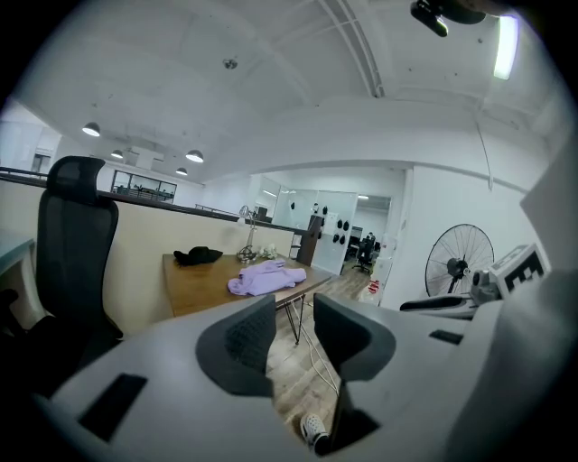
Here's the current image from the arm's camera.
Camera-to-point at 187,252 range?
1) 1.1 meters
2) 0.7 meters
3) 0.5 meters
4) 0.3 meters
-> 2) 0.7 meters
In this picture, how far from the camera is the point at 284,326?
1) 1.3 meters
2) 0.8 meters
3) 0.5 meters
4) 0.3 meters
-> 1) 1.3 meters
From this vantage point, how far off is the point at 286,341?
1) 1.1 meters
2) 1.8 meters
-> 1) 1.1 meters
